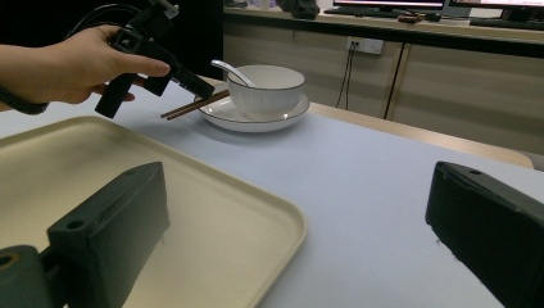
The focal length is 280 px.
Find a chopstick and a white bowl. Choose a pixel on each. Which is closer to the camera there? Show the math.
Chopstick: at (220, 95), depth ≈ 43.8 cm
White bowl: at (267, 100), depth ≈ 37.1 cm
Compare the depths: 37.1 < 43.8
Closer: white bowl
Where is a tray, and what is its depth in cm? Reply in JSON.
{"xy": [235, 235], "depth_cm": 23.6}
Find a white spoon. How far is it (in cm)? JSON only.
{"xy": [218, 63], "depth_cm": 41.5}
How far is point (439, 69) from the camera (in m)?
1.303
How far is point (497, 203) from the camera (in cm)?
6.7
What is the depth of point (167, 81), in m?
0.373
